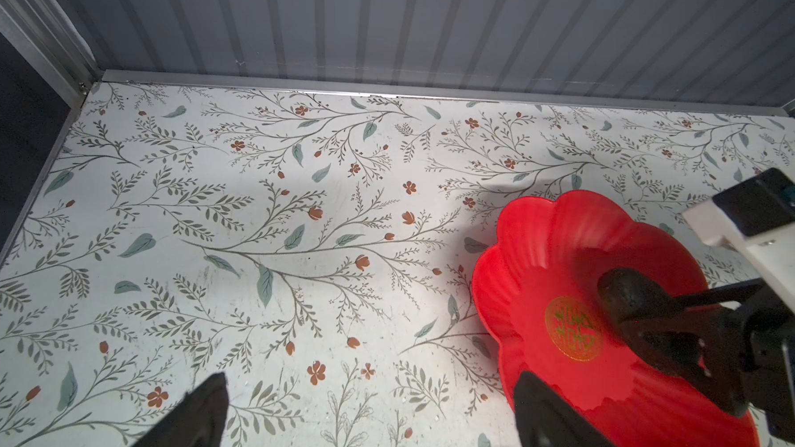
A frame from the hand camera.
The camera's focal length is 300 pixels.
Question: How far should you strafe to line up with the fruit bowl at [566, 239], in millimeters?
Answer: 222mm to the right.

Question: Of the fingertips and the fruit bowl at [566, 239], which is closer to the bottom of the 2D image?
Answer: The fingertips.

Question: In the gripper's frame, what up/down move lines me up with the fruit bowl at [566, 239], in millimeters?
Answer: 80mm down.

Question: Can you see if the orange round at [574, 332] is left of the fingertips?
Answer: No.

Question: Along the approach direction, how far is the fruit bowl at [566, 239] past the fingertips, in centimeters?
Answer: Around 22.2cm.

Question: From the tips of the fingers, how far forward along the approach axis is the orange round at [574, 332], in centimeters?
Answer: Around 15.9cm.

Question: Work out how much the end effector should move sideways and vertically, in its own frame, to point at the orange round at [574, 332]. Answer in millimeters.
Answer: 211mm to the right; 144mm down.

